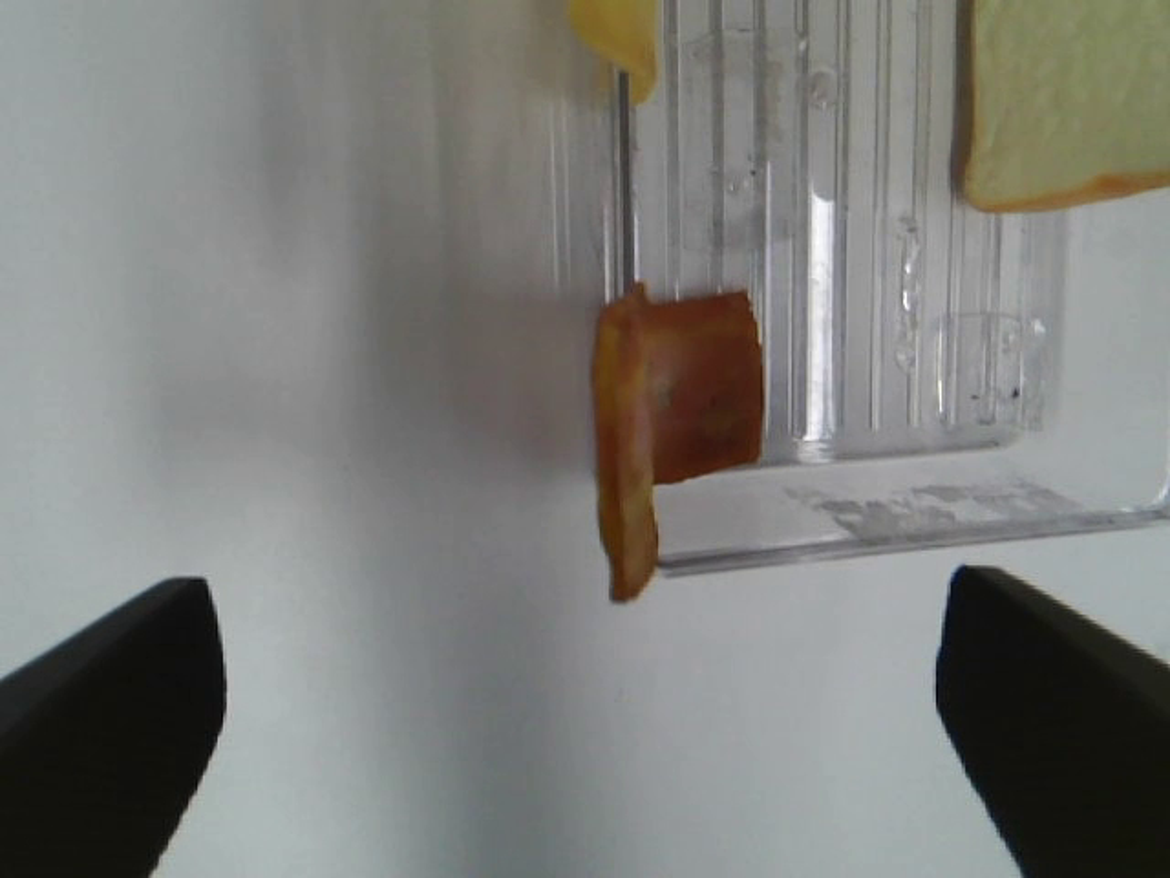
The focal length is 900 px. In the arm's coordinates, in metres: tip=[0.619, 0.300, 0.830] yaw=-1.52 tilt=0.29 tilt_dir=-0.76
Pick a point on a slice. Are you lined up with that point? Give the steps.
Slice: pixel (1070, 74)
Spot straight below the gripper: (487, 463)
Offset right in the picture ≈ 0.122 m
Offset up in the picture ≈ 0.090 m
Picture right, in the arm's axes = (cos(yaw), sin(yaw)) = (cos(-1.52), sin(-1.52)) = (0.051, -0.999)
Picture up, in the arm's axes = (-sin(yaw), cos(yaw)) = (0.999, 0.051)
Move = offset right · picture right + offset up · picture up = 0.122 · (0.051, -0.999) + 0.090 · (0.999, 0.051) = (0.096, -0.117) m
New position = tip + move = (0.619, 0.300) + (0.096, -0.117) = (0.715, 0.183) m
Distance to move = √(0.096² + (-0.117)²) = 0.151 m
Lined up (within 0.02 m)? 0.151 ≥ 0.02, so no
